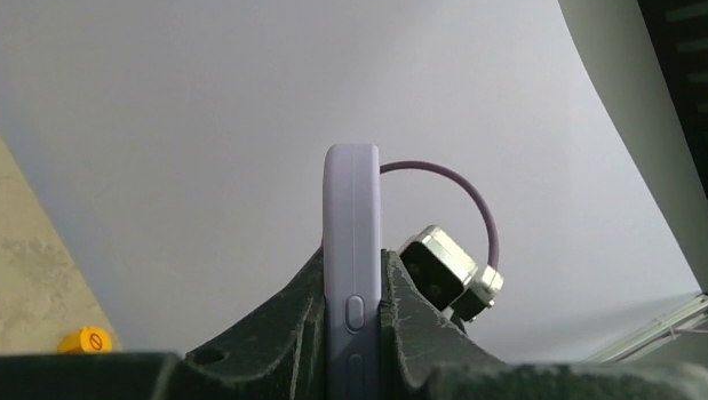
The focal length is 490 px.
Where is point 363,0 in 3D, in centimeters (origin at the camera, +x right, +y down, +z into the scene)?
(1.6, -32.6, 78.6)

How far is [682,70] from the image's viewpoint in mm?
2174

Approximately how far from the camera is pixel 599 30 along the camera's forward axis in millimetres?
2191

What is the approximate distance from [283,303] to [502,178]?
0.793m

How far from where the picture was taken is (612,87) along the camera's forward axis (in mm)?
2230

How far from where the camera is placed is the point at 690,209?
235.6cm

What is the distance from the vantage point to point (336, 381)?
100 millimetres

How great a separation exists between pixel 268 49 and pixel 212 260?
1.154 feet

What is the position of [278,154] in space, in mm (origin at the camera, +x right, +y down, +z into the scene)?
(-120, -74, 806)

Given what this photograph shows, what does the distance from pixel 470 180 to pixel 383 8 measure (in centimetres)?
32.2

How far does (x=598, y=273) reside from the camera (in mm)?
862

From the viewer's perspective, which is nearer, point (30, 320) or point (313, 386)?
point (313, 386)

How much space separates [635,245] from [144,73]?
88.4cm

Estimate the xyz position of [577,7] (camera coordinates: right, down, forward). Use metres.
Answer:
(1.038, -0.894, 2.167)

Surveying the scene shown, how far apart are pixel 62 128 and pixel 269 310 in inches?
32.07

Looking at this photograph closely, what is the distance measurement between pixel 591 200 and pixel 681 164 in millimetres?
1902

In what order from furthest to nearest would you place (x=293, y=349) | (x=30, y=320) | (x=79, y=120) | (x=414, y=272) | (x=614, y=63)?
(x=614, y=63) > (x=79, y=120) > (x=30, y=320) > (x=414, y=272) > (x=293, y=349)

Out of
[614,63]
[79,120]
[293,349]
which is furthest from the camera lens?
[614,63]

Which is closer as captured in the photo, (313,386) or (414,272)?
(313,386)

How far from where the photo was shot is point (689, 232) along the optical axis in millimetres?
2369

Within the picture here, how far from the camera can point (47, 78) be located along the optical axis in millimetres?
764

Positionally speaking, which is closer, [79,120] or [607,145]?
[79,120]

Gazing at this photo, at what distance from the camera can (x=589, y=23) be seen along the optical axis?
7.158 feet
